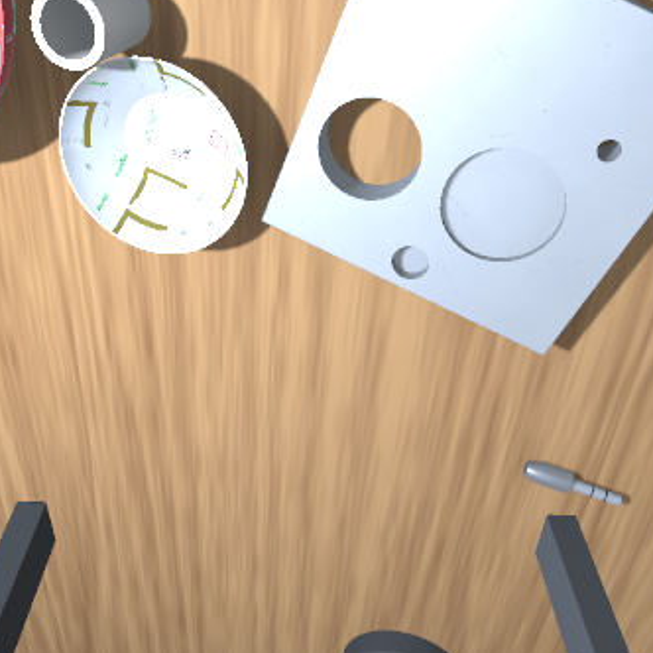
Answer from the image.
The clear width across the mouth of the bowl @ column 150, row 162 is 9 centimetres.
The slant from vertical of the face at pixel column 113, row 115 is 46°.
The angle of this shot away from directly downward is 34°.
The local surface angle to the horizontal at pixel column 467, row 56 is 0°.
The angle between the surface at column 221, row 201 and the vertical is 42°.
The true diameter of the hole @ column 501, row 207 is 5 centimetres.
